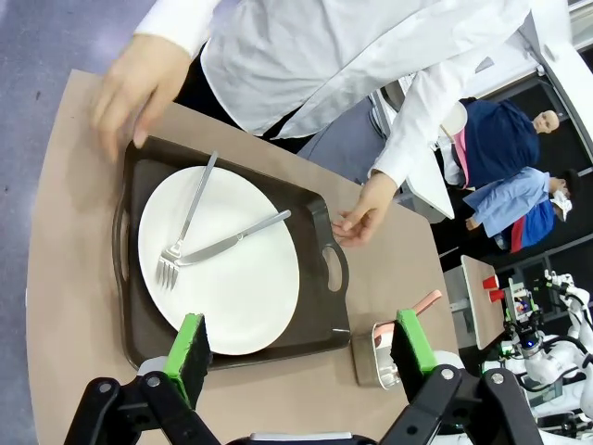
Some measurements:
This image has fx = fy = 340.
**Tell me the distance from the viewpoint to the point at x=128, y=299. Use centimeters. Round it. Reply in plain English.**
The z-distance from the camera to the point at x=128, y=299 is 33cm.

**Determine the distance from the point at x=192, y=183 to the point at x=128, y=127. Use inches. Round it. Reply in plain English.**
The straight-line distance between the point at x=192, y=183 and the point at x=128, y=127 is 5in.

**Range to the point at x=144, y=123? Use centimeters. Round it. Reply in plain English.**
Seen from the camera, the point at x=144, y=123 lies at a depth of 34cm.

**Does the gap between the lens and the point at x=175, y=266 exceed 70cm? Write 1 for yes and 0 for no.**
0

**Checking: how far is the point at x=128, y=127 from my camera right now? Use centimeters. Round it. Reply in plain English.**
Looking through the camera, the point at x=128, y=127 is about 40cm away.

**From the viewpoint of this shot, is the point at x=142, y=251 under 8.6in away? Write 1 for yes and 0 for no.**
0

